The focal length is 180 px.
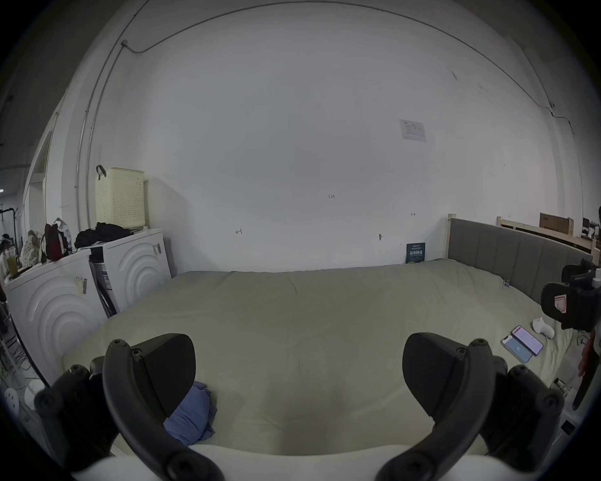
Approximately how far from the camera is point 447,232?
1153 mm

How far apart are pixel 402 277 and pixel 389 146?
0.90 meters

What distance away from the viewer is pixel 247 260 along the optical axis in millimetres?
1292

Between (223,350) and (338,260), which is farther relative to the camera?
(338,260)

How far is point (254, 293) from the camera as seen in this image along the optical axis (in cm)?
88.1

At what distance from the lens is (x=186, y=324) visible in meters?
0.59

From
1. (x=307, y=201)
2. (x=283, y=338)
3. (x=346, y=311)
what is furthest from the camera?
(x=307, y=201)

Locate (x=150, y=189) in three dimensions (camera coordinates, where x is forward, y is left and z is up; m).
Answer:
(1.215, 1.287, 0.450)

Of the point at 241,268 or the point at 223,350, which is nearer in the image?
the point at 223,350

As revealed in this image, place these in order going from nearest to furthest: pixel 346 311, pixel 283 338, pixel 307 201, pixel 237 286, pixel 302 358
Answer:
pixel 302 358, pixel 283 338, pixel 346 311, pixel 237 286, pixel 307 201

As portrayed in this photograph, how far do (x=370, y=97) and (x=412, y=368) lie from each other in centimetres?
155.7

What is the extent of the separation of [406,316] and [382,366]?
265 mm

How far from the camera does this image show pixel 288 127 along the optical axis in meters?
1.12

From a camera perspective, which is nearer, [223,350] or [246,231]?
[223,350]

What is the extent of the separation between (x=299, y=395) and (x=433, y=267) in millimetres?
1119

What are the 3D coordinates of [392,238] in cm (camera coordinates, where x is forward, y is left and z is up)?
(123.1, -66.7, 1.9)

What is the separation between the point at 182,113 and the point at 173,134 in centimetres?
19.1

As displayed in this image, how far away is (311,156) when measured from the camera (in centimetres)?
115.1

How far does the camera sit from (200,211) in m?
1.24

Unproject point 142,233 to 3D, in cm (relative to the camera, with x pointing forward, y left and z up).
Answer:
(93.0, 104.8, 5.5)

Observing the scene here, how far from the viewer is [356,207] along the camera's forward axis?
120.3cm

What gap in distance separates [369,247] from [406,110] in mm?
1123

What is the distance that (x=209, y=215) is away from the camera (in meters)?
1.24
